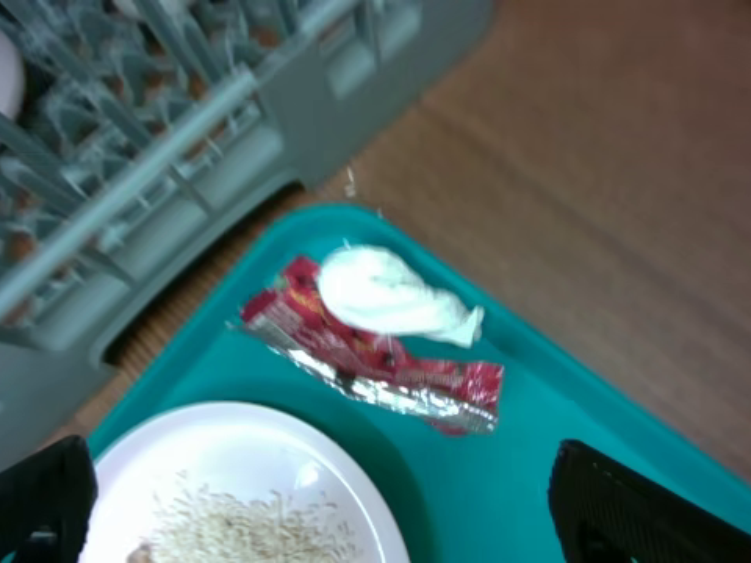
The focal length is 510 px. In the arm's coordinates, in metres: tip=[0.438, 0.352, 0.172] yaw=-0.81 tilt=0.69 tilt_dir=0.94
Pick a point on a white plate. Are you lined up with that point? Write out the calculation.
White plate: pixel (249, 451)
Where the gripper would land if lowered vertically: (369, 428)
Gap right in the picture ≈ -0.061 m
Gap up in the picture ≈ -0.011 m
Picture right, in the arm's axes = (cos(yaw), sin(yaw)) = (cos(-0.81), sin(-0.81)) = (0.689, -0.724)
Picture up, in the arm's axes = (-sin(yaw), cos(yaw)) = (0.724, 0.689)
Move = gap right · picture right + gap up · picture up = -0.061 · (0.689, -0.724) + (-0.011) · (0.724, 0.689) = (-0.050, 0.037) m
Goal = tip + move = (0.438, 0.352) + (-0.050, 0.037) = (0.388, 0.389) m
Length of the move = √((-0.050)² + 0.037²) = 0.062 m
Lined up (within 0.02 m)? 0.062 ≥ 0.02, so no
